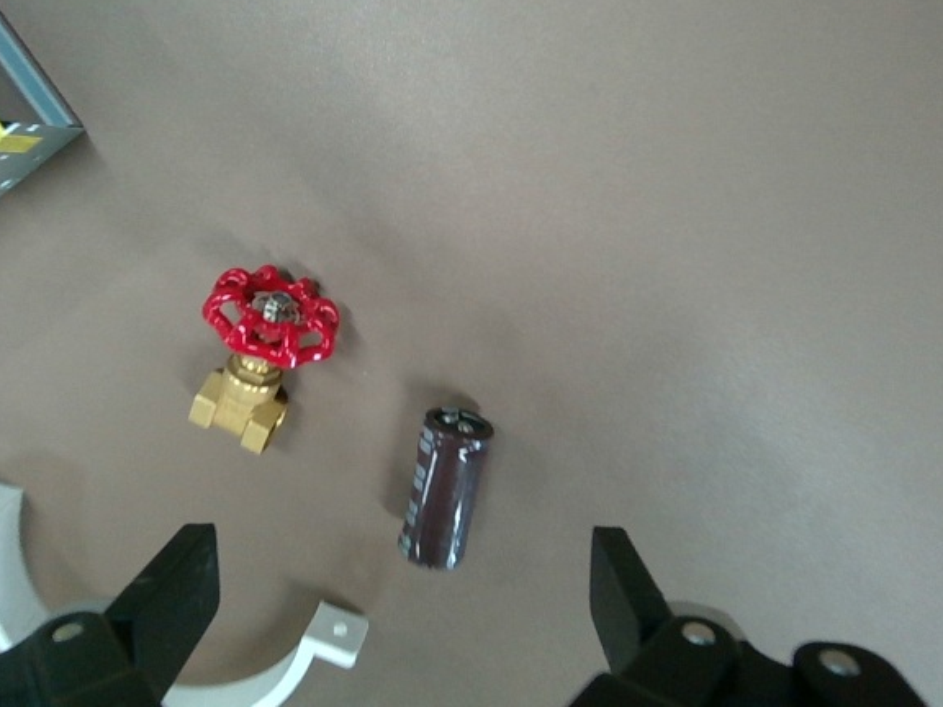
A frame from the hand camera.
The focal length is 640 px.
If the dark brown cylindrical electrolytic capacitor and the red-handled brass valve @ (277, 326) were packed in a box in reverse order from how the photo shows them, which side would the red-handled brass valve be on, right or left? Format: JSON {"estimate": "right"}
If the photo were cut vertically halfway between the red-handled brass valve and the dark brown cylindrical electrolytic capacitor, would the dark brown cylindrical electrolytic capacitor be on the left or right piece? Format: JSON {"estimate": "right"}
